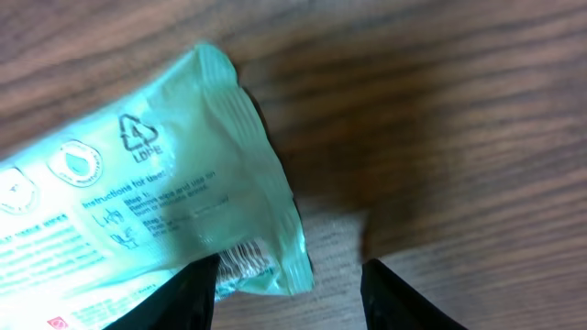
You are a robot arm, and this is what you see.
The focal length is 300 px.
1. How far is it from the fingertips to the pale green soft-plastic wipes pack at [149, 189]? Use a full sentence.
Measured from the fingertips, the pale green soft-plastic wipes pack at [149, 189] is 0.051 m away.
